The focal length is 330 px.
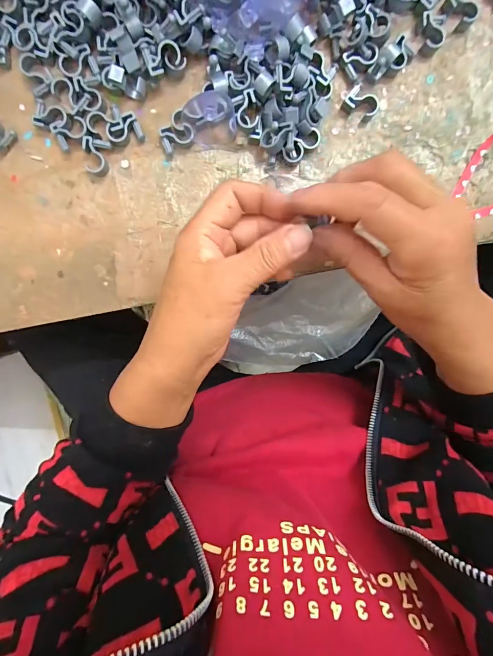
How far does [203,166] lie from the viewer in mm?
258

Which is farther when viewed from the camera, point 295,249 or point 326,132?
point 326,132

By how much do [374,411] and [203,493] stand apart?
0.153 meters

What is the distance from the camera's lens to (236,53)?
233 millimetres

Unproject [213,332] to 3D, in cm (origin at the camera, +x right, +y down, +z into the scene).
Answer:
(-1.9, 0.3, 19.4)

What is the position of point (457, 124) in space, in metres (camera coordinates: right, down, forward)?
(0.164, -0.159, 0.259)

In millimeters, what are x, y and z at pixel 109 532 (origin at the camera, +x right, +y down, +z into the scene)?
(-95, 142, 231)

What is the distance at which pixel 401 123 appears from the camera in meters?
0.258

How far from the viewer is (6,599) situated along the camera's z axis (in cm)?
19.1

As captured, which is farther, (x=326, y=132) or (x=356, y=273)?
(x=326, y=132)

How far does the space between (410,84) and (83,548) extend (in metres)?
0.409

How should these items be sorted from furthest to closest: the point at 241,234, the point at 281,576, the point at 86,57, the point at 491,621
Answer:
the point at 86,57
the point at 241,234
the point at 281,576
the point at 491,621

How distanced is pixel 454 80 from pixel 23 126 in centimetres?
33.0

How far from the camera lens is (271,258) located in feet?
0.620

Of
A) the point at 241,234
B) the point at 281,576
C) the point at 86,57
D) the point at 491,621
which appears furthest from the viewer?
the point at 86,57

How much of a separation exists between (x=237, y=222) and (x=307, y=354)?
0.724 feet

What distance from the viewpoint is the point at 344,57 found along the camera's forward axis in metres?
0.243

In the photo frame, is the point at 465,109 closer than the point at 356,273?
No

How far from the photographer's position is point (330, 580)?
0.169m

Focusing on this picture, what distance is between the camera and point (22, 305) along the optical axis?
0.265m

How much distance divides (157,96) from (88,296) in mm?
160

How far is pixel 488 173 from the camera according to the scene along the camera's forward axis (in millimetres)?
264

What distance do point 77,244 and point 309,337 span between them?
0.275 m
